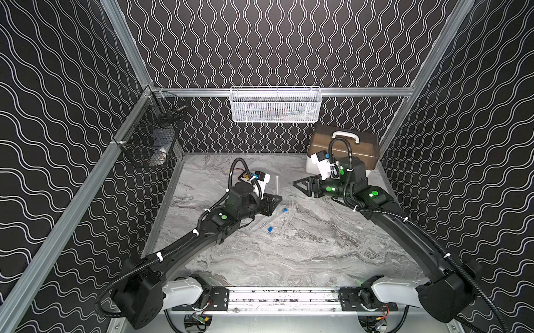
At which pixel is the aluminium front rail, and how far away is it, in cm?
(240, 300), 77.2 cm
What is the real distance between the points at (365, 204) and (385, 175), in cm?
79.6
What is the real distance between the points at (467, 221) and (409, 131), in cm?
48.8
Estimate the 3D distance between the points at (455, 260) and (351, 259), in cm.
47.3
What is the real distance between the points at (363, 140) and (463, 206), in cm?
45.0
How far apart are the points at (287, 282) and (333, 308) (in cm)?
18.1
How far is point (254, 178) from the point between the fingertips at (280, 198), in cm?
15.1
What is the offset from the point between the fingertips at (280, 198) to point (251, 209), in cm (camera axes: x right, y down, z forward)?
-9.7, 2.5, -11.4
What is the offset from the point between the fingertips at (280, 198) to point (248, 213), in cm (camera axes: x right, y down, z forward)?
-10.7, 3.4, -12.1
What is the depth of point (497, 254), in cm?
59.1
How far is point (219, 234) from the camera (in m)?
0.547
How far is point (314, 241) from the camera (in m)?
0.905
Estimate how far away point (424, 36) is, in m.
0.793
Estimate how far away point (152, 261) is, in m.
0.436
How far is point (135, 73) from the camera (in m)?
0.866
